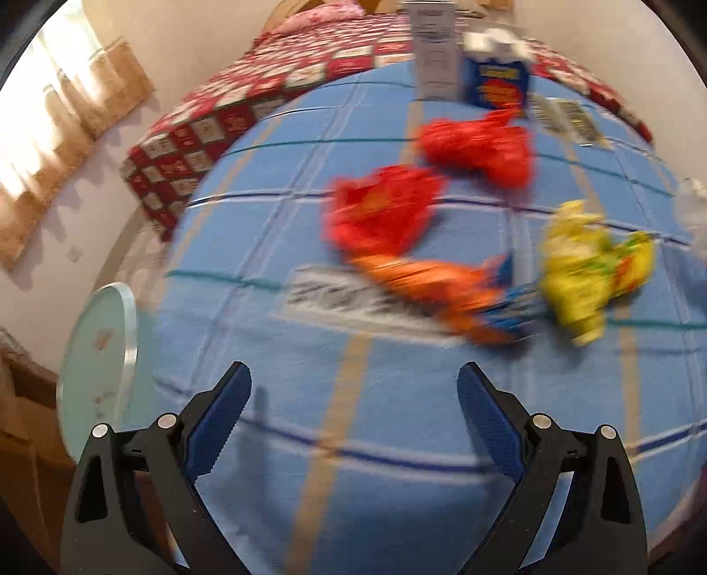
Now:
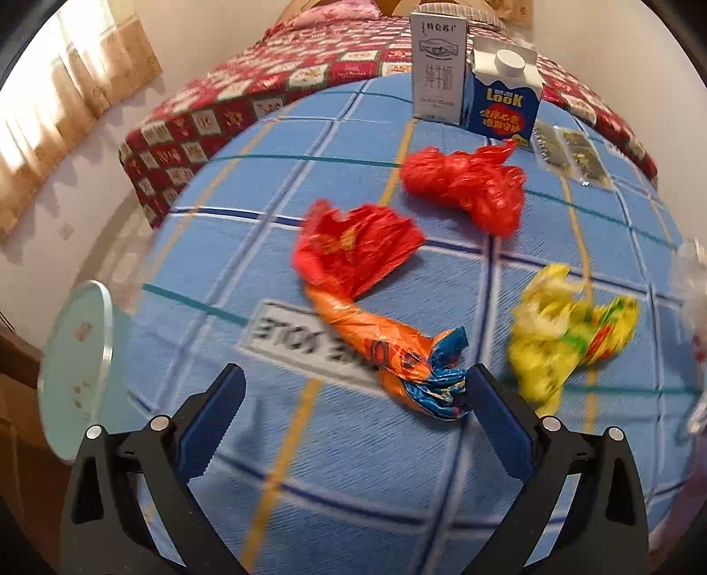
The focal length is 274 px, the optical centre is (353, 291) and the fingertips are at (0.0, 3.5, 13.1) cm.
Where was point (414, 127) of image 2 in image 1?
[418, 107]
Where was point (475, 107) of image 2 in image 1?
[471, 84]
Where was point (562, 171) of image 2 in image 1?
[561, 135]
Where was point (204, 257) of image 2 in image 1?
[231, 237]
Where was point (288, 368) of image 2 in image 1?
[328, 328]
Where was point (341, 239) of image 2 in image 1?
[371, 202]
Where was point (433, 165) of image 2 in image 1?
[443, 131]
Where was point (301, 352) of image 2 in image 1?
[342, 310]
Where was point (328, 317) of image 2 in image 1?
[369, 272]
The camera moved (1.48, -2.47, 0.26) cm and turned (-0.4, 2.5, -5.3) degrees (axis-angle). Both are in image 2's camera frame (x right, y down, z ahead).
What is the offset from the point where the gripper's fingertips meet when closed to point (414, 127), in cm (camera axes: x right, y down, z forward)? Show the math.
Match in image 1: (418, 107)
Lens distortion: too large to triangulate
Depth: about 22.9 cm
Right of the camera: about 5.9 cm
Down from the camera: about -16.0 cm
Offset = (right, down, depth) - fingertips = (5.9, -16.0, 22.9) - (0.0, 3.5, 13.1) = (5.9, -19.5, 9.8) cm
Between the fingers? no
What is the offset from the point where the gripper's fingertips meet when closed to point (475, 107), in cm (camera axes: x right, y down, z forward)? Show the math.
Match in image 1: (471, 84)
Lens distortion: too large to triangulate
Depth: about 20.8 cm
Right of the camera: about 12.2 cm
Down from the camera: about -18.4 cm
Offset = (right, down, depth) - fingertips = (12.2, -18.4, 20.8) - (0.0, 3.5, 13.1) = (12.2, -21.9, 7.7) cm
Between the fingers? no
